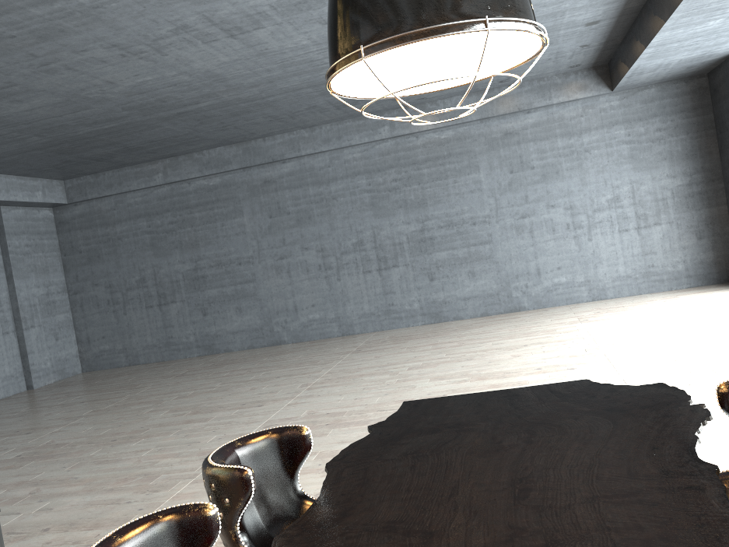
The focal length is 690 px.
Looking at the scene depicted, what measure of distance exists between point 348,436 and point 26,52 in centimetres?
518

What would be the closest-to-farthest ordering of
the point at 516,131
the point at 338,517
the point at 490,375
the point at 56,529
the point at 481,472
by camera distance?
the point at 338,517 → the point at 481,472 → the point at 56,529 → the point at 490,375 → the point at 516,131

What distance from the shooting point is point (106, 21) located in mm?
6731

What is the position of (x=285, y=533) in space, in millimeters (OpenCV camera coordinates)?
(-233, 762, 2020)

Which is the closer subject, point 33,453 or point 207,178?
point 33,453

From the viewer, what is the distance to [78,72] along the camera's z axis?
8.11 meters

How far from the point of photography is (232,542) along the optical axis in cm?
220

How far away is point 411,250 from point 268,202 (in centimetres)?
317

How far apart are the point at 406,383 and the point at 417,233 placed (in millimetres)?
5874

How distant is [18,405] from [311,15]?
8.83 meters

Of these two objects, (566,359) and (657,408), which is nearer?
(657,408)

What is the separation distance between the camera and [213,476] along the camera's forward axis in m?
2.21

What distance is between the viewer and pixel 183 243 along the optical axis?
14935mm

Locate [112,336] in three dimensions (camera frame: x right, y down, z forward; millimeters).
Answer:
(-5681, 1420, 15443)

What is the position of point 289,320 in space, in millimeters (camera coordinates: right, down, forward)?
(-1596, 1003, 14558)

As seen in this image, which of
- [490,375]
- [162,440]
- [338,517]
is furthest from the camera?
[490,375]

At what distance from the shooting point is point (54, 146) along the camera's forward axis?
38.6ft

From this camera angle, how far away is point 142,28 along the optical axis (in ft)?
23.2

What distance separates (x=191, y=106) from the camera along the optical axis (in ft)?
35.0

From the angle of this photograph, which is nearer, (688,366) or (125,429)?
(688,366)

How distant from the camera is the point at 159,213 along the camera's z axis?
15003 mm

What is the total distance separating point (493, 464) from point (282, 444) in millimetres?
780

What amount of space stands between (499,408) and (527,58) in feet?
5.18
